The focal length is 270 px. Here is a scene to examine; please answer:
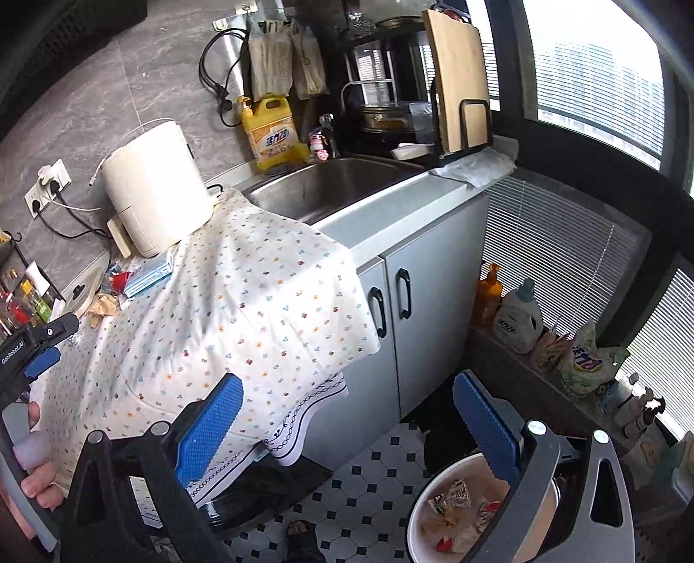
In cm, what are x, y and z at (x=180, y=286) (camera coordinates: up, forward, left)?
(1.6, 35.3, 25.6)

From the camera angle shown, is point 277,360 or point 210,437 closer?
point 210,437

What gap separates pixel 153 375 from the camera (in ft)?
0.80

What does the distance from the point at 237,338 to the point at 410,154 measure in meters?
0.41

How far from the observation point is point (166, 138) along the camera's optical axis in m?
0.36

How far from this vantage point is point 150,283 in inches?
15.00

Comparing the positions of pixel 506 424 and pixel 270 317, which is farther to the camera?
pixel 270 317

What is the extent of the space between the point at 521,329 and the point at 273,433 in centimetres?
71.5

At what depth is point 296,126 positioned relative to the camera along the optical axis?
676mm

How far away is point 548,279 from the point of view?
1.994 ft

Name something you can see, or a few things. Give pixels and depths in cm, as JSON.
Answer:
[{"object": "steel sink", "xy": [330, 186], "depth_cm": 68.7}, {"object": "white bin", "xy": [456, 507], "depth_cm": 38.5}]

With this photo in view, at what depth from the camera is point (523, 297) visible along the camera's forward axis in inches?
24.68

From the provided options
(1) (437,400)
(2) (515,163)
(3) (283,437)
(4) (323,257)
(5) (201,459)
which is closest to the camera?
(5) (201,459)

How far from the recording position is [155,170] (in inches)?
14.61

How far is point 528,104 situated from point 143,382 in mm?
848

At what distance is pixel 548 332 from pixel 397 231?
2.089 feet

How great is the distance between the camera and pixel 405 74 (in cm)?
58.2

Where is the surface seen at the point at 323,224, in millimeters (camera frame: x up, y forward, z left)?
(109, 389, 35)
